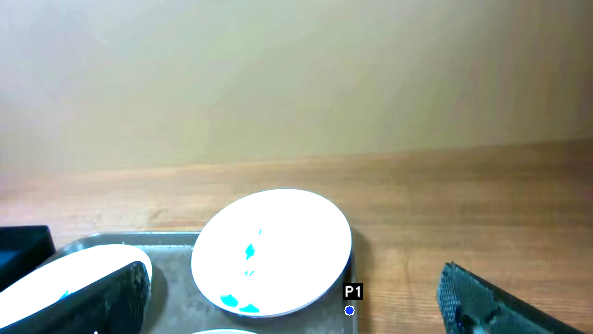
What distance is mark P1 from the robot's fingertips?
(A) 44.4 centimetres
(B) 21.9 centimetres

(B)

